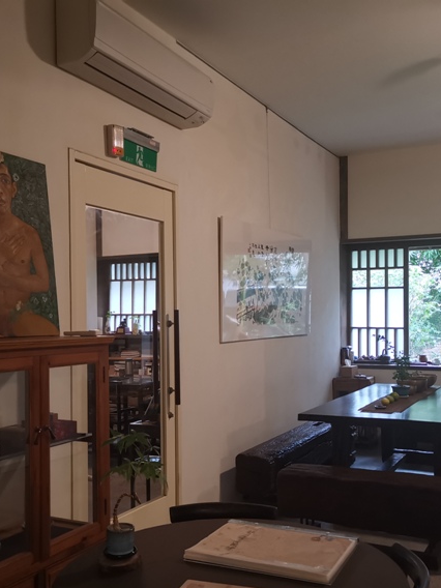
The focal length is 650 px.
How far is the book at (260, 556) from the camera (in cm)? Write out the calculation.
Endpoints: (201, 539), (344, 563)
Real size: about 34.1 cm
Apparent size = sqrt((344 - 201)^2 + (563 - 539)^2) = 145 px
Depth = focal length * real size / apparent size = 650 * 34.1 / 145 = 152.9 cm
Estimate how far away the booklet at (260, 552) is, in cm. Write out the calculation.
Endpoints: (201, 539), (345, 562)
Real size: about 34.2 cm
Apparent size = sqrt((345 - 201)^2 + (562 - 539)^2) = 146 px
Depth = focal length * real size / apparent size = 650 * 34.2 / 146 = 152.3 cm
